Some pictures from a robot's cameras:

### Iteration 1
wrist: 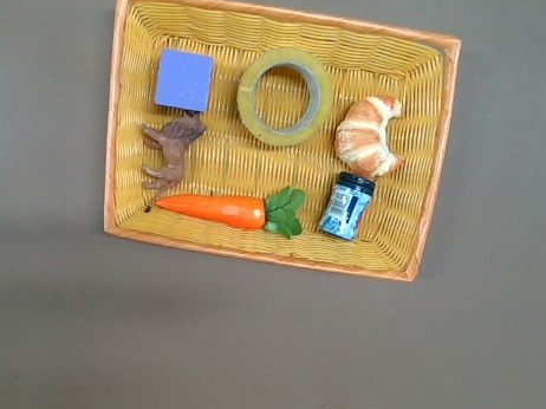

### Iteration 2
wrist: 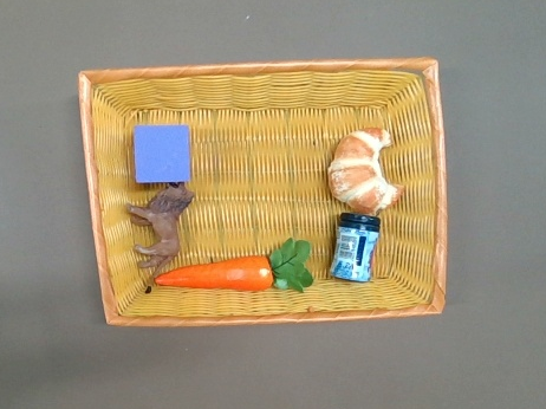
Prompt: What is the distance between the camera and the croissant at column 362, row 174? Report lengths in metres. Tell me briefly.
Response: 0.519 m or so.

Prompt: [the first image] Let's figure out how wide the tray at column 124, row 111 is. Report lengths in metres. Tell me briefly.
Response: About 0.393 m, judging by the image.

